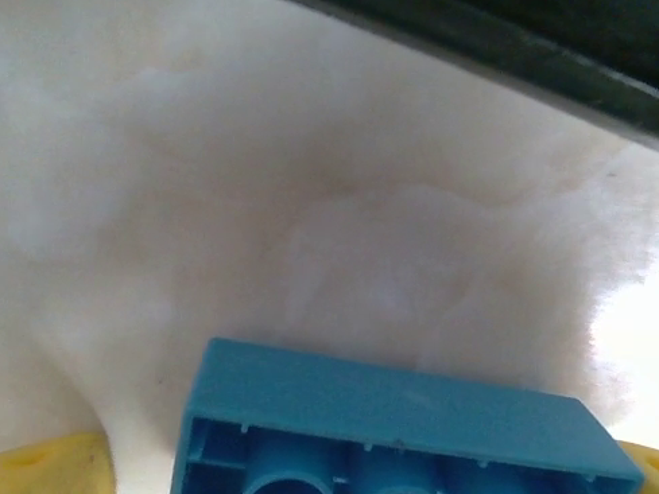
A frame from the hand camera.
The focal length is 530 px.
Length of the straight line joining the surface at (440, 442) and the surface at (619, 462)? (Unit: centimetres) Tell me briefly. Measured point to point, the surface at (440, 442) and the surface at (619, 462) are 2.8 centimetres apart.
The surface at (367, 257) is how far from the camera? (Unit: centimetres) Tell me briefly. The camera sees the surface at (367, 257) at a depth of 8.3 centimetres.
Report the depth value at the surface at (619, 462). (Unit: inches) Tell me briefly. In this image, the depth of the surface at (619, 462) is roughly 2.9 inches.
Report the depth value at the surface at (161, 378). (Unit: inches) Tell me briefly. From the lens, the surface at (161, 378) is about 3.5 inches away.
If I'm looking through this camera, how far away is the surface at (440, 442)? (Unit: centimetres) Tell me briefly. The surface at (440, 442) lies at roughly 6.7 centimetres from the camera.
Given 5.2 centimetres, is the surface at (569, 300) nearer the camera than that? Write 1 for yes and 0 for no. 0
